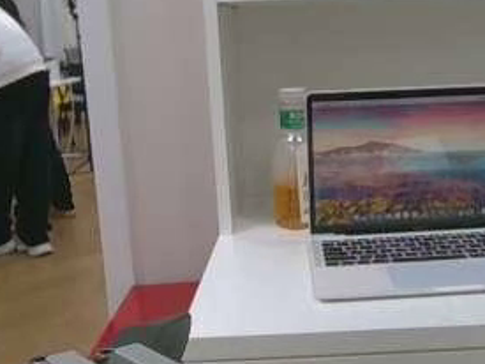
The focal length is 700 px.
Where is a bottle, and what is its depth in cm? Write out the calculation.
Position in the image: (290, 158)
Edge pixels: (290, 89), (290, 228)
Size in pixels = 228 - 89 = 139 px
Physical size: about 20.2 cm
Depth = focal length * physical size / size in pixels = 700 * 20.2 / 139 = 101.7 cm
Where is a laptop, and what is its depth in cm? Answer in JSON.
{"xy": [418, 174], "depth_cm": 91.0}
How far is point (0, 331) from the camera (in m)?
2.524
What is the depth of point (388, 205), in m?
0.927
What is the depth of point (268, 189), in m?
1.230
